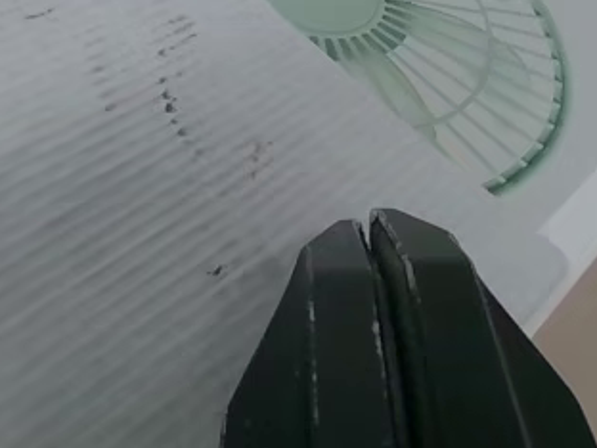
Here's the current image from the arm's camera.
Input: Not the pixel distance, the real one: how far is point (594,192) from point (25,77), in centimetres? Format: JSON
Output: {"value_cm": 9.8}
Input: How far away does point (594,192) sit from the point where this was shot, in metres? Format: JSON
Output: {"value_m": 0.135}
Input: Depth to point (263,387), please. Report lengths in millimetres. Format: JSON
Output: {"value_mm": 74}
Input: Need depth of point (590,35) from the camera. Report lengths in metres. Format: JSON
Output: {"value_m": 0.160}
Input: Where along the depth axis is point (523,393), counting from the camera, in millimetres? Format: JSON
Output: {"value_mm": 68}
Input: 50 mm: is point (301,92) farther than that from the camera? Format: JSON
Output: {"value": true}
